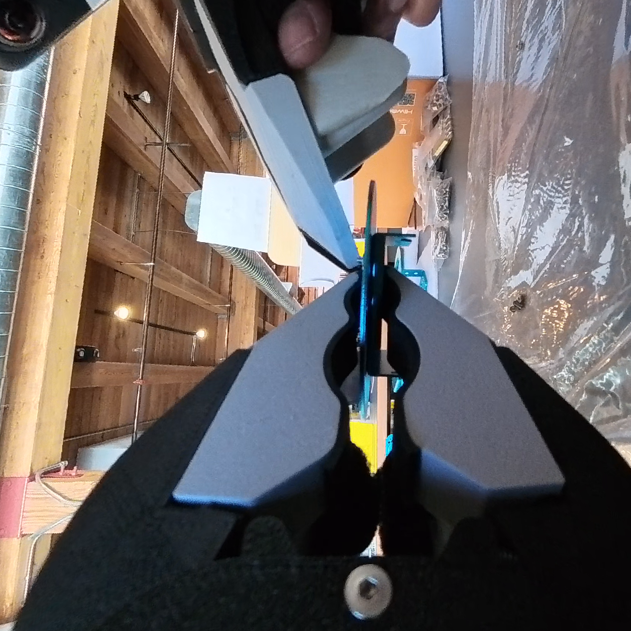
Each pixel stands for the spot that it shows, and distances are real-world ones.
[request] From point [45, 543], how far is point [88, 374]?
[reply] 139.1cm
[request] From point [424, 253], how far is point [573, 172]?
[reply] 31.1cm
[request] From point [454, 178], how far is point [340, 278]?
[reply] 53.4cm
[request] what is distance of point [454, 178] to the camera
[reply] 31.8cm
[request] From the viewpoint of this shot, is point [340, 278] under 60cm away?
[reply] no
[request] Compare the depth of point [573, 172] and point [424, 253]. Which is farther?
[reply] point [424, 253]
[request] How far is point [88, 374] from where the picture was taken?
[reply] 390.3cm
